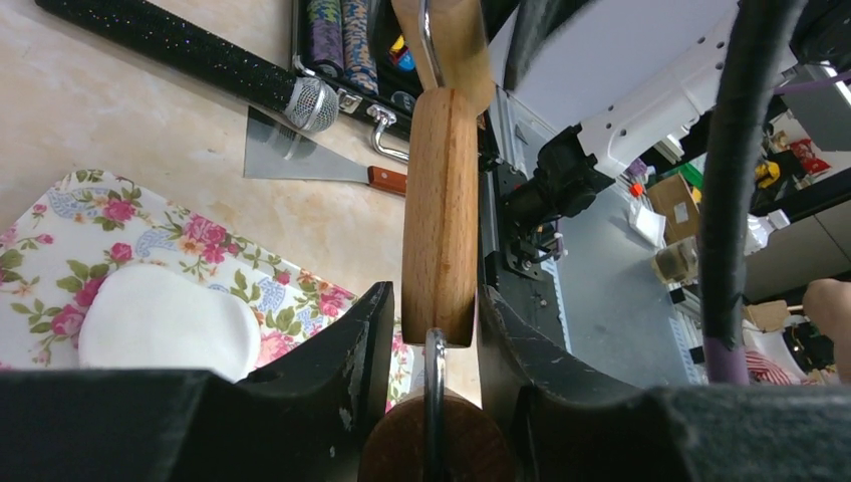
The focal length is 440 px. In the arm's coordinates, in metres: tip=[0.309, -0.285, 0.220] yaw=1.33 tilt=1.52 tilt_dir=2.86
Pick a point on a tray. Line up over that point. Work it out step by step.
Tray: pixel (98, 226)
Going straight down, the gripper lands at: (432, 297)
Gap right in the picture ~ -0.126 m
Gap up in the picture ~ 0.101 m
Picture right, in the arm's axes = (cos(yaw), sin(yaw)) = (cos(1.33), sin(1.33)) = (0.238, 0.971)
Picture up, in the arm's axes = (-sin(yaw), cos(yaw)) = (-0.971, 0.238)
Move = gap right * picture right + gap up * picture up = -0.126 * (0.238, 0.971) + 0.101 * (-0.971, 0.238) = (-0.128, -0.098) m
Target = tip + move = (0.309, -0.285) + (-0.128, -0.098) = (0.181, -0.383) m
Distance to move = sqrt((-0.128)**2 + (-0.098)**2) = 0.161 m
Lined up before the move (within 0.02 m)? 0.161 >= 0.02, so no
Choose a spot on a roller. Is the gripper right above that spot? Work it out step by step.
Roller: pixel (442, 201)
Going straight down, the gripper lands at: (432, 297)
Gap right in the picture ~ -0.016 m, after correcting for the viewing angle (in raw pixels, the point is right of the landing spot)
Gap up in the picture ~ 0.018 m
Picture right, in the arm's axes = (cos(yaw), sin(yaw)) = (cos(1.33), sin(1.33)) = (0.238, 0.971)
Picture up, in the arm's axes = (-sin(yaw), cos(yaw)) = (-0.971, 0.238)
Move = gap right * picture right + gap up * picture up = -0.016 * (0.238, 0.971) + 0.018 * (-0.971, 0.238) = (-0.021, -0.011) m
Target = tip + move = (0.309, -0.285) + (-0.021, -0.011) = (0.288, -0.296) m
Distance to move = sqrt((-0.021)**2 + (-0.011)**2) = 0.024 m
Lined up (within 0.02 m)? 0.024 >= 0.02, so no
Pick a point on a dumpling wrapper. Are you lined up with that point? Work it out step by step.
Dumpling wrapper: pixel (164, 323)
Going straight down, the gripper lands at: (432, 297)
Gap right in the picture ~ -0.069 m
Gap up in the picture ~ 0.046 m, after correcting for the viewing angle (in raw pixels, the point is below the landing spot)
Picture right, in the arm's axes = (cos(yaw), sin(yaw)) = (cos(1.33), sin(1.33)) = (0.238, 0.971)
Picture up, in the arm's axes = (-sin(yaw), cos(yaw)) = (-0.971, 0.238)
Move = gap right * picture right + gap up * picture up = -0.069 * (0.238, 0.971) + 0.046 * (-0.971, 0.238) = (-0.061, -0.056) m
Target = tip + move = (0.309, -0.285) + (-0.061, -0.056) = (0.248, -0.341) m
Distance to move = sqrt((-0.061)**2 + (-0.056)**2) = 0.083 m
Lined up (within 0.02 m)? 0.083 >= 0.02, so no
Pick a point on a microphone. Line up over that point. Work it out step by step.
Microphone: pixel (131, 22)
Going straight down, the gripper lands at: (432, 297)
Gap right in the picture ~ -0.171 m
Gap up in the picture ~ 0.263 m
Picture right, in the arm's axes = (cos(yaw), sin(yaw)) = (cos(1.33), sin(1.33)) = (0.238, 0.971)
Picture up, in the arm's axes = (-sin(yaw), cos(yaw)) = (-0.971, 0.238)
Move = gap right * picture right + gap up * picture up = -0.171 * (0.238, 0.971) + 0.263 * (-0.971, 0.238) = (-0.296, -0.103) m
Target = tip + move = (0.309, -0.285) + (-0.296, -0.103) = (0.013, -0.388) m
Distance to move = sqrt((-0.296)**2 + (-0.103)**2) = 0.313 m
Lined up before the move (within 0.02 m)? 0.313 >= 0.02, so no
